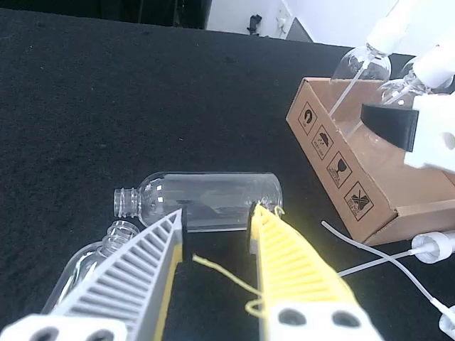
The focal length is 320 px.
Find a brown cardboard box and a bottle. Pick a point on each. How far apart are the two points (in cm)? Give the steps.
Brown cardboard box: pixel (379, 202), depth ~ 23.9 cm
Bottle: pixel (89, 257), depth ~ 20.7 cm
Offset across the image ~ 20.4 cm
Depth offset = 23.9 - 20.7 = 3.2 cm
Straight-line distance = sqrt(offset across the image**2 + depth offset**2) = sqrt(20.4**2 + 3.2**2) = 20.6 cm
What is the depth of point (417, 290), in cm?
24.5
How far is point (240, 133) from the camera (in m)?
0.325
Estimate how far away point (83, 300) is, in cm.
8.3
